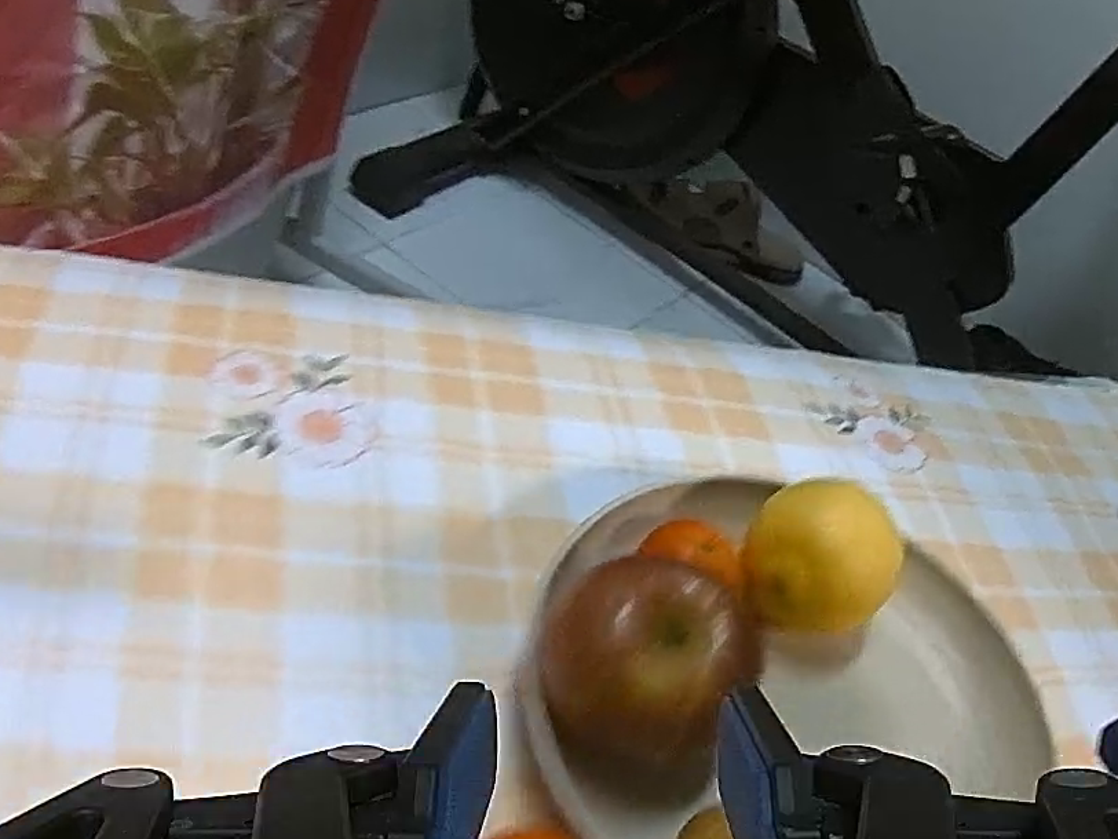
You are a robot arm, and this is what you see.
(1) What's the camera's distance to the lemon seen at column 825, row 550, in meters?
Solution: 0.341
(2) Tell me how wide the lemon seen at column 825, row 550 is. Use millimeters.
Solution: 58
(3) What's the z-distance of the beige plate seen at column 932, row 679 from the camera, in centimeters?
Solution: 37.8
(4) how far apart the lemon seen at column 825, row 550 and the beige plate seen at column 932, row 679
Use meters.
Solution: 0.084
